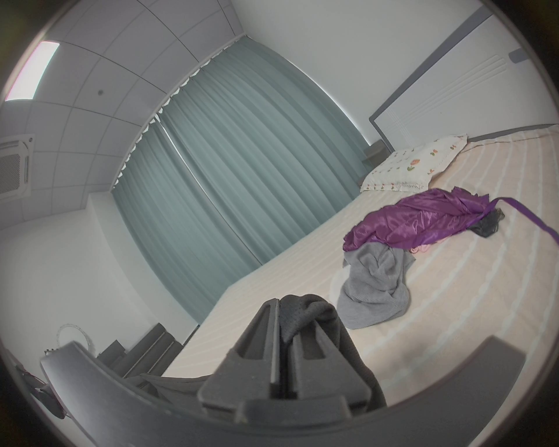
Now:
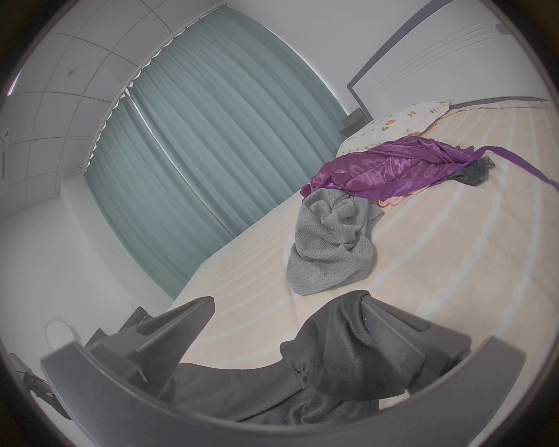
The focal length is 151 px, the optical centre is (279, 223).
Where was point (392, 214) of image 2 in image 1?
[422, 260]
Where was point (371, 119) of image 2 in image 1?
[393, 150]
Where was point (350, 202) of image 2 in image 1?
[391, 254]
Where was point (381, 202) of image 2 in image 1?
[412, 250]
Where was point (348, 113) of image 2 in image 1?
[369, 144]
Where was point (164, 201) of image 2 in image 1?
[193, 225]
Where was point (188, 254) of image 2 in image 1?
[213, 277]
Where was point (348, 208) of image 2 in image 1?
[390, 260]
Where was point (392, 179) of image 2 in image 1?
[422, 230]
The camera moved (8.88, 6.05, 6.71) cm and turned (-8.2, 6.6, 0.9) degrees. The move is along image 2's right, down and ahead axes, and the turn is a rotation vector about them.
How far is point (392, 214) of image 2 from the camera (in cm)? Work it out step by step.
In image 1: (422, 260)
Lens distortion: too large to triangulate
Depth by eye ≈ 25.1 cm
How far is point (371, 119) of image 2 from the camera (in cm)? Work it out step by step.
In image 1: (393, 150)
Lens distortion: too large to triangulate
Depth by eye ≈ 92.0 cm
